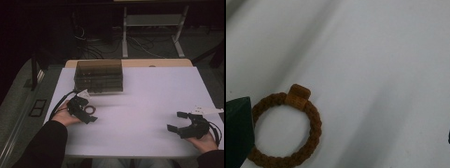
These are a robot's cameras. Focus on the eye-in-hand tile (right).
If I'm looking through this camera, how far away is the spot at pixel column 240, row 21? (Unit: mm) 170
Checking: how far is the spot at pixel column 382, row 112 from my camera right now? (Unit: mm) 154
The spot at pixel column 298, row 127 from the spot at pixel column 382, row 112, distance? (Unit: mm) 64
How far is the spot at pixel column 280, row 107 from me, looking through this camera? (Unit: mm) 150
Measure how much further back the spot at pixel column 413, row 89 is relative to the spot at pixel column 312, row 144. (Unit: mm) 25
